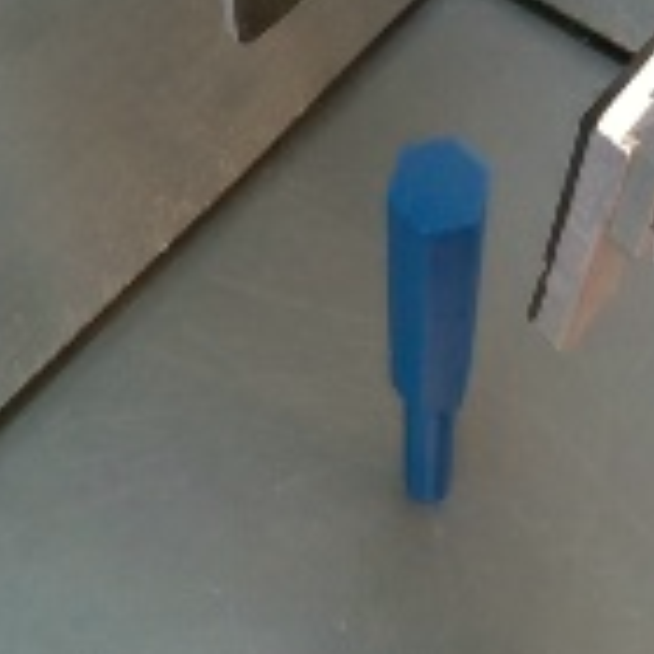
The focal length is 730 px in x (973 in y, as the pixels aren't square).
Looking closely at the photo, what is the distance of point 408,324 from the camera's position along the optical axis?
17.1cm

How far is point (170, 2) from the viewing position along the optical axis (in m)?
0.278

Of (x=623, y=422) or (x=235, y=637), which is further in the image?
(x=623, y=422)

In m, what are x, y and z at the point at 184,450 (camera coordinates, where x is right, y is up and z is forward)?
(-0.047, -0.031, 0.248)

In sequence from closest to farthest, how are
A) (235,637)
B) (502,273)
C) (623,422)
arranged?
(235,637) → (623,422) → (502,273)

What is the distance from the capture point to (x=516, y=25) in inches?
13.18

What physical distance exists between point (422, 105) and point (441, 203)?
172mm

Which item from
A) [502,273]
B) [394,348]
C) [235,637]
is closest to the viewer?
[394,348]

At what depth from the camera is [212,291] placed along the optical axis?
0.910 ft

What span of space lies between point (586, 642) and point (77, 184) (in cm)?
20.1

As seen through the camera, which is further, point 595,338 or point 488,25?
point 488,25

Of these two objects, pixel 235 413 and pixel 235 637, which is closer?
pixel 235 637

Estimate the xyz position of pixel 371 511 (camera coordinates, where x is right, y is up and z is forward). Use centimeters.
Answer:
(1.4, -4.3, 23.2)

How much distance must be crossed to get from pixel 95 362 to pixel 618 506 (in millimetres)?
182

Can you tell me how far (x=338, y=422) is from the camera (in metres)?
0.247

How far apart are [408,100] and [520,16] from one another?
0.228 feet

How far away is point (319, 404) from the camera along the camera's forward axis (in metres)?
0.251

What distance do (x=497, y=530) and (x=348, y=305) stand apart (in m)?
0.082

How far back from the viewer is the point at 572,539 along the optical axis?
0.727 feet

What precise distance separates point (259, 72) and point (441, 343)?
15.9 cm

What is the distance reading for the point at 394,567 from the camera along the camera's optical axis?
223mm

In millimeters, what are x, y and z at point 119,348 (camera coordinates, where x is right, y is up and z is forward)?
(-75, -5, 269)

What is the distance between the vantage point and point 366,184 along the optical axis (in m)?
0.296
